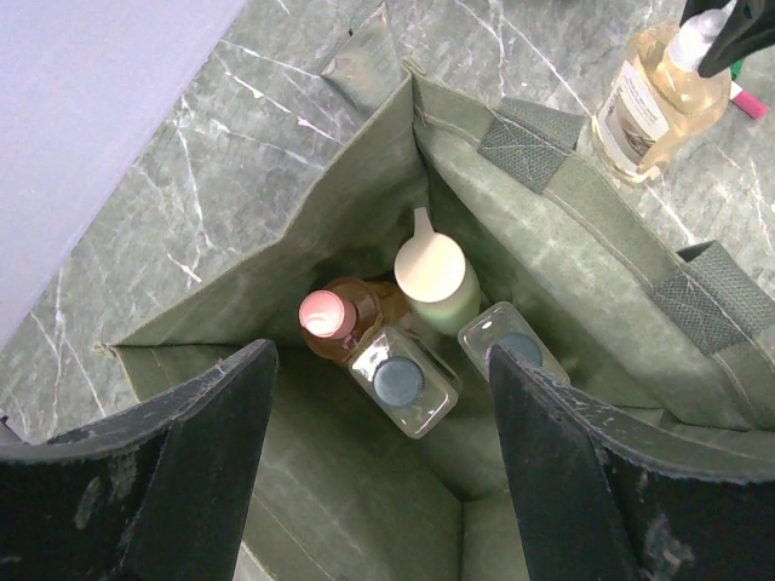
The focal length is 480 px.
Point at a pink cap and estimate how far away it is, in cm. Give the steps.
Position in the image: (327, 315)
Endpoints: (299, 314), (355, 314)
Apparent size = 355 - 299 = 56 px
Actual size: about 3.7 cm
Depth = focal length * actual size / apparent size = 480 * 3.7 / 56 = 31.7 cm
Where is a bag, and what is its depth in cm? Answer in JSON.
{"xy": [660, 332], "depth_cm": 23.6}
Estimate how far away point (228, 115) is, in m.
0.575
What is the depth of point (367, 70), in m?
0.374
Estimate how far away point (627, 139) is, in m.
0.418
